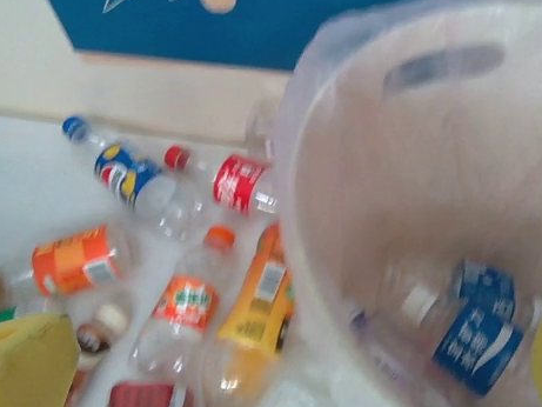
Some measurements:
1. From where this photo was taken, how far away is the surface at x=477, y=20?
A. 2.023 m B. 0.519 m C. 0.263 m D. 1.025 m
C
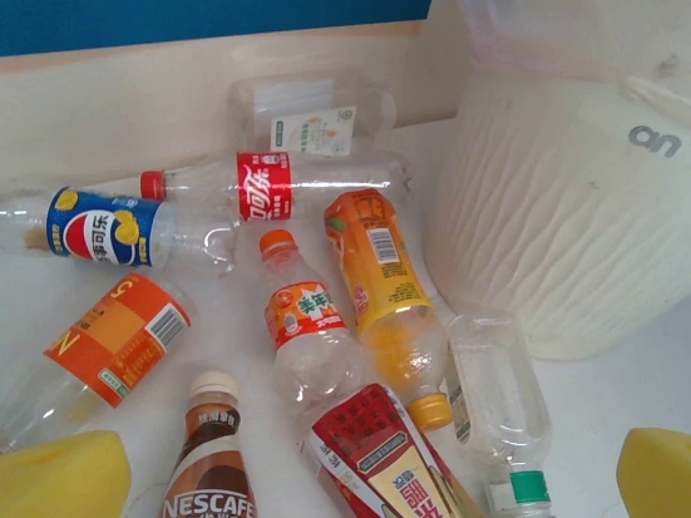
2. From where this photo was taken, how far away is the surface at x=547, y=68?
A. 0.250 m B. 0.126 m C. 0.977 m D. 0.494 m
A
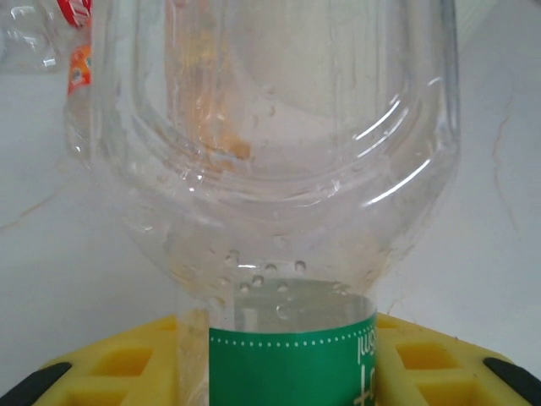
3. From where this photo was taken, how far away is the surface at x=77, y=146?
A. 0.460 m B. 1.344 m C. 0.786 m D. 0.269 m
D
